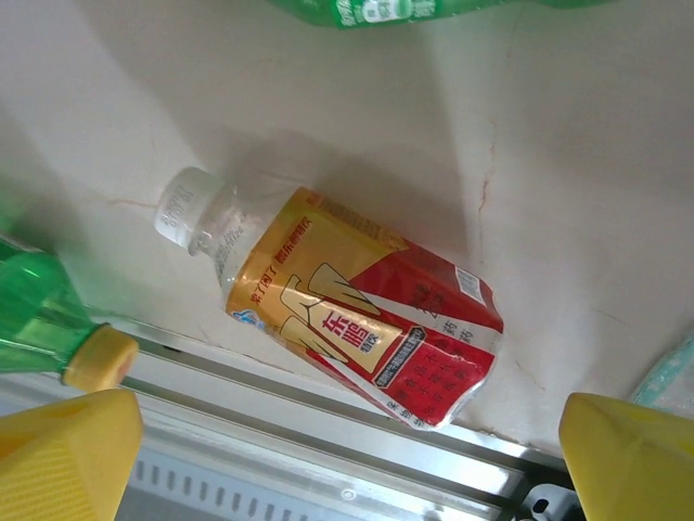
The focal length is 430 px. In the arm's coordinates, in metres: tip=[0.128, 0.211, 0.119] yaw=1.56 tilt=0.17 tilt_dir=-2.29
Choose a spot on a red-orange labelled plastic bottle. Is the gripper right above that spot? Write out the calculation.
Red-orange labelled plastic bottle: pixel (357, 315)
Going straight down, the gripper lands at: (369, 314)
Gap right in the image: about -0.004 m
Gap up in the image: about -0.001 m
Image right, in the arm's axes = (cos(yaw), sin(yaw)) = (cos(1.56), sin(1.56)) = (0.011, 1.000)
Image up, in the arm's axes = (-sin(yaw), cos(yaw)) = (-1.000, 0.011)
Move = gap right * image right + gap up * image up = -0.004 * (0.011, 1.000) + (-0.001) * (-1.000, 0.011) = (0.001, -0.004) m
Goal = tip + move = (0.128, 0.211) + (0.001, -0.004) = (0.129, 0.207) m
Distance to move = sqrt(0.001^2 + (-0.004)^2) = 0.004 m
Lined up (within 0.02 m)? 0.004 < 0.02, so yes
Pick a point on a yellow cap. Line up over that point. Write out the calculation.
Yellow cap: pixel (101, 359)
Going straight down, the gripper lands at: (369, 314)
Gap right in the image: about -0.123 m
Gap up in the image: about -0.043 m
Image right, in the arm's axes = (cos(yaw), sin(yaw)) = (cos(1.56), sin(1.56)) = (0.011, 1.000)
Image up, in the arm's axes = (-sin(yaw), cos(yaw)) = (-1.000, 0.011)
Move = gap right * image right + gap up * image up = -0.123 * (0.011, 1.000) + (-0.043) * (-1.000, 0.011) = (0.042, -0.123) m
Goal = tip + move = (0.128, 0.211) + (0.042, -0.123) = (0.170, 0.088) m
Distance to move = sqrt(0.042^2 + (-0.123)^2) = 0.130 m
Lined up to begin with (within 0.02 m)? 0.130 >= 0.02, so no
